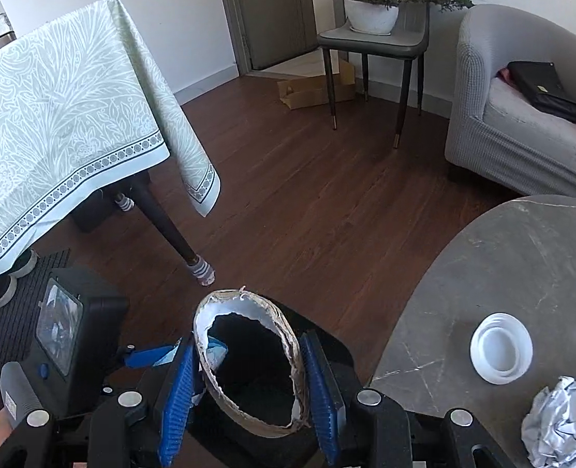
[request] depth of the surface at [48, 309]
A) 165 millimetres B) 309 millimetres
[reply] A
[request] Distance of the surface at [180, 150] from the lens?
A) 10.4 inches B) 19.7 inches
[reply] B
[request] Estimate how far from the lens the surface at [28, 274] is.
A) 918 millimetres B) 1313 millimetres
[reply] A
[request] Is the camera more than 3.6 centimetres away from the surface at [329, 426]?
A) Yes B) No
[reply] A
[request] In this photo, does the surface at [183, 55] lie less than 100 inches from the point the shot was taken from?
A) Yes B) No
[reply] A
